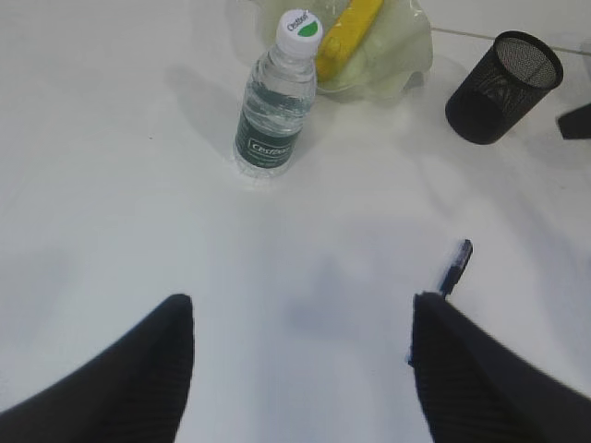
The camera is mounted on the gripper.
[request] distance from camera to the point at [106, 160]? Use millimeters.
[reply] Approximately 429 millimeters.
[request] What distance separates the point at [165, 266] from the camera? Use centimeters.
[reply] It's 39.8 centimeters away.
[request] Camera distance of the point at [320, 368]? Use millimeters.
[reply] I'd say 392 millimeters.
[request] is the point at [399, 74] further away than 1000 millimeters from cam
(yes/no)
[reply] No
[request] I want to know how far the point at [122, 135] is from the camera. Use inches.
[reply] It's 17.5 inches away.
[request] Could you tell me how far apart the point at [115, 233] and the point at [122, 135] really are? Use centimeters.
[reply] Close to 10.3 centimeters.
